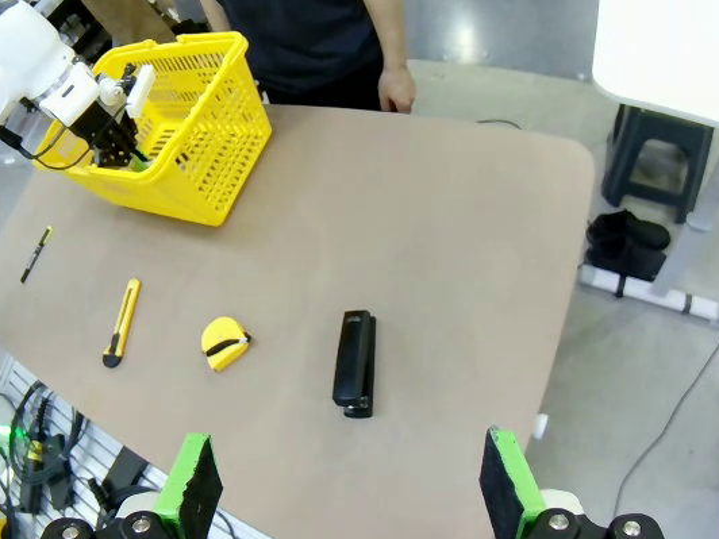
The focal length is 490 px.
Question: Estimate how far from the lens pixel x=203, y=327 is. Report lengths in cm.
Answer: 65.2 centimetres

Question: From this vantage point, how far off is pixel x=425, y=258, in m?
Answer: 0.596 metres

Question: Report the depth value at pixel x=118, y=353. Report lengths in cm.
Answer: 66.9 centimetres

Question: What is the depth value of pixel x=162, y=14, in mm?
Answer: 2427 millimetres

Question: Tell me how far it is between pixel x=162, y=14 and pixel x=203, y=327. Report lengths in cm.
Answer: 254.1 centimetres

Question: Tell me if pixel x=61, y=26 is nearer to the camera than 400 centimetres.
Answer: Yes

